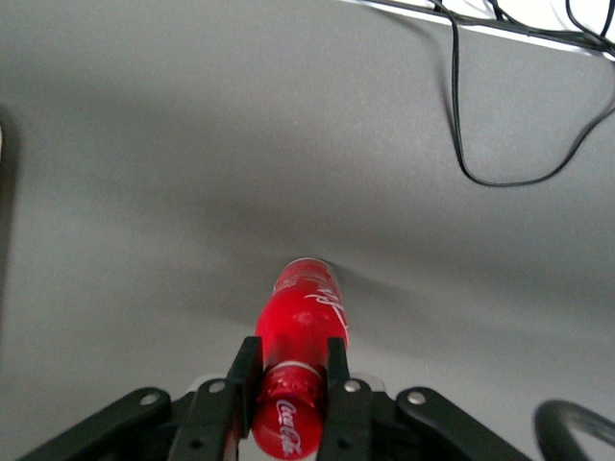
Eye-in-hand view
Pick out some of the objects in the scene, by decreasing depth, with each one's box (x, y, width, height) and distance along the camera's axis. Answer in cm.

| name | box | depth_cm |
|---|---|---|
| black cable | [534, 400, 81, 61] | 32.2 |
| black cable | [371, 0, 244, 187] | 28.8 |

